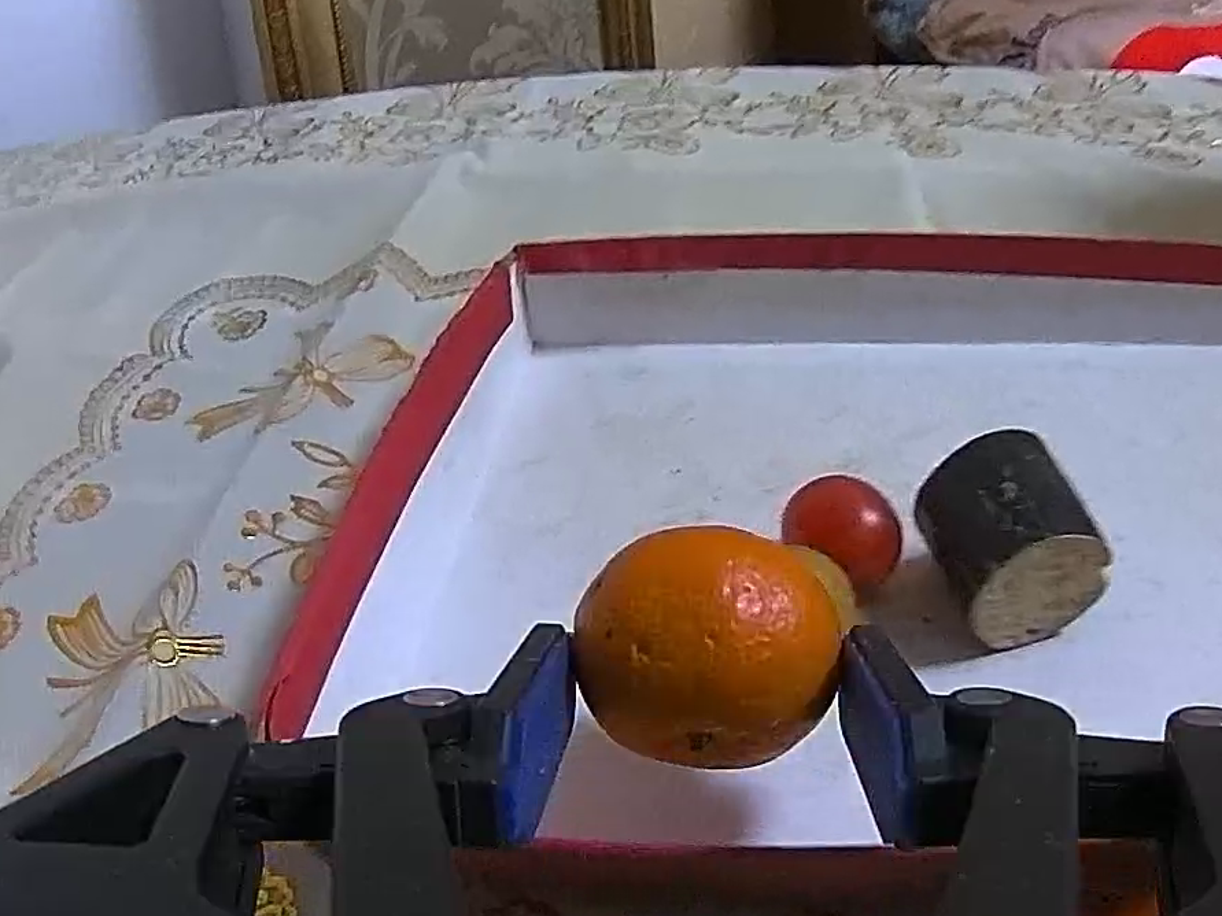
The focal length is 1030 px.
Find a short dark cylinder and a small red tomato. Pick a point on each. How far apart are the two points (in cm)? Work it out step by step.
Short dark cylinder: pixel (1012, 557), depth ≈ 19.3 cm
Small red tomato: pixel (844, 527), depth ≈ 21.6 cm
Offset across the image ≈ 3.1 cm
Depth offset = 21.6 - 19.3 = 2.3 cm
Total distance = √(offset across the image² + depth offset²) = √(3.1² + 2.3²) = 3.9 cm
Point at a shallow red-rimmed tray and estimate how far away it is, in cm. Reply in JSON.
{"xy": [388, 479], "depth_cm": 22.4}
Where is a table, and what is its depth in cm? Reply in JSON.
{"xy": [32, 369], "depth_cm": 33.0}
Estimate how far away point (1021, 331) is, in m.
0.305
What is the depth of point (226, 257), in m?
0.398
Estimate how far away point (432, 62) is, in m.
0.897
